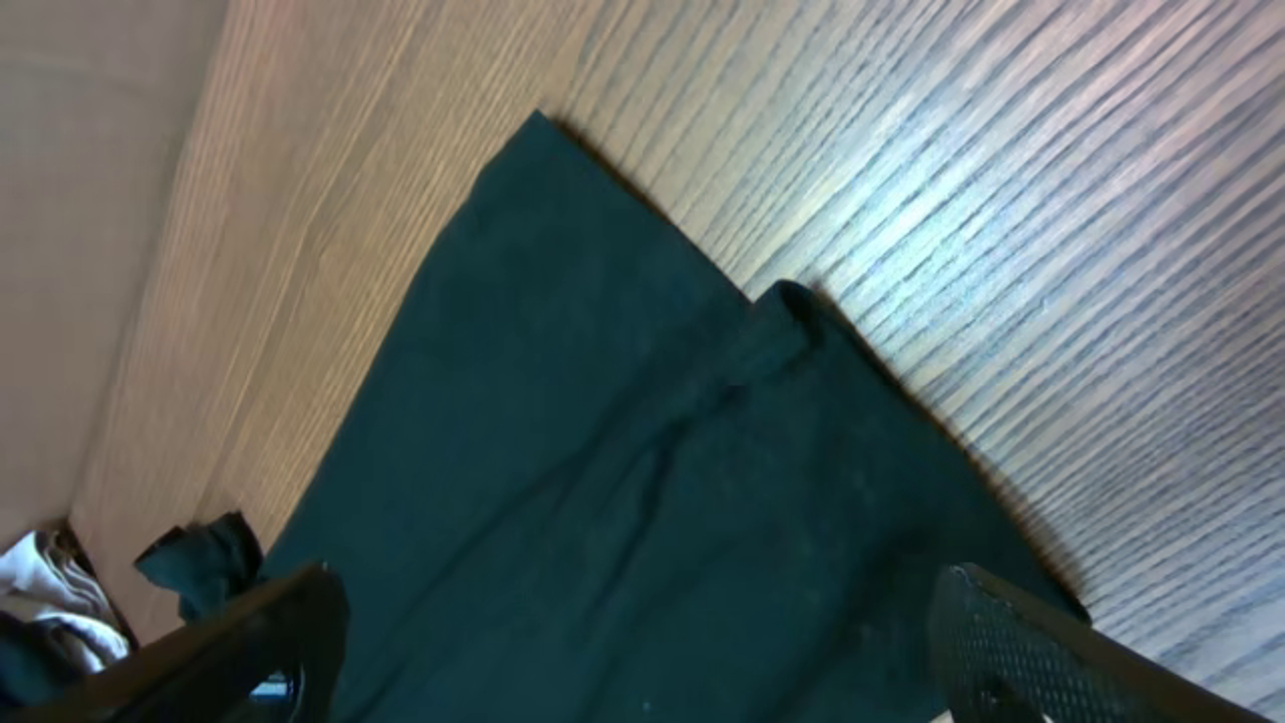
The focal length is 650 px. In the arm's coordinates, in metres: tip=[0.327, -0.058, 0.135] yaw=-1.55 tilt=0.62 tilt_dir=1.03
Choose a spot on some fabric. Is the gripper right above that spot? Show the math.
Fabric: at (639, 511)
Spot straight below the gripper: (860, 425)
Gap right in the image ≈ -0.087 m
Gap up in the image ≈ -0.046 m
Image right, in the arm's axes = (cos(yaw), sin(yaw)) = (cos(-1.55), sin(-1.55)) = (0.021, -1.000)
Image up, in the arm's axes = (-sin(yaw), cos(yaw)) = (1.000, 0.021)
Move = gap right × image right + gap up × image up = -0.087 × (0.021, -1.000) + (-0.046) × (1.000, 0.021) = (-0.048, 0.086) m
New position = tip + move = (0.327, -0.058) + (-0.048, 0.086) = (0.279, 0.028) m
Length of the move = √((-0.048)² + 0.086²) = 0.098 m
Lined up (within 0.02 m)? 0.098 ≥ 0.02, so no
